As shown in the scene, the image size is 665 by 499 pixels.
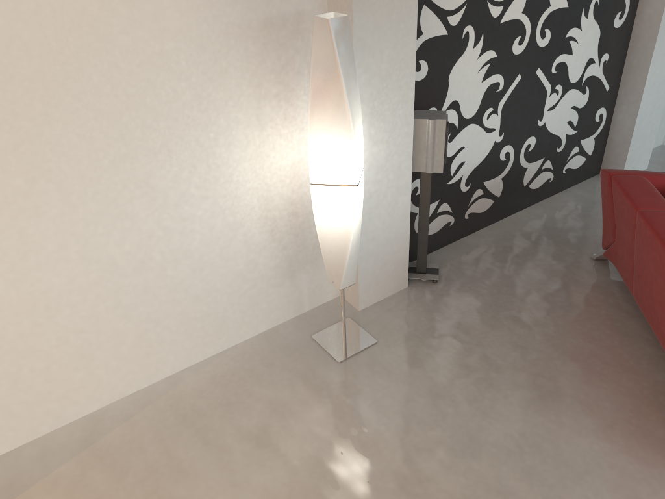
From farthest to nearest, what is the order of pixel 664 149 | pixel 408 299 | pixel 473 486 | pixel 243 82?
pixel 664 149
pixel 408 299
pixel 243 82
pixel 473 486

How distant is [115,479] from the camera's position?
262cm

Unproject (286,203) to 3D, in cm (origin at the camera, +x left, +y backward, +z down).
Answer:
(25, -313, -25)

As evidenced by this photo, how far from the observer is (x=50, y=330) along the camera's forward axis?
2.64 meters

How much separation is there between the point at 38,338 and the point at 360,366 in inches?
63.2

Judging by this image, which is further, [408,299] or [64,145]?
[408,299]

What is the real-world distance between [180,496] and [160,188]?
1376mm

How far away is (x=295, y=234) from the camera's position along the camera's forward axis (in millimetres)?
3260

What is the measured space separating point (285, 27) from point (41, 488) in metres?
2.38

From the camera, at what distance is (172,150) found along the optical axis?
2616mm

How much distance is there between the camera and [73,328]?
2.70 metres

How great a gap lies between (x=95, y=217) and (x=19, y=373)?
819mm

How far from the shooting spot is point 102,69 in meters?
2.30

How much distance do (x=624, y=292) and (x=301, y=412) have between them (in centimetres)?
218

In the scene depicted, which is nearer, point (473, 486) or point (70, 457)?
point (473, 486)

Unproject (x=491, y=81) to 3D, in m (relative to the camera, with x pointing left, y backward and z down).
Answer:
(-1.02, -3.69, -1.08)

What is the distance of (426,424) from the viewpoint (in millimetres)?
2807

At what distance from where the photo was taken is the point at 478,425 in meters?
2.79

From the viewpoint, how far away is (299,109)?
292 cm

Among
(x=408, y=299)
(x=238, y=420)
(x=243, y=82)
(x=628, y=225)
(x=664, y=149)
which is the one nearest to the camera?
(x=243, y=82)

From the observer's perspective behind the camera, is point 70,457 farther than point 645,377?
No

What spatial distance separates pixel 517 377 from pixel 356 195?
131 centimetres

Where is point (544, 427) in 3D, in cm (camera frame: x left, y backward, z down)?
(-102, -276, 85)
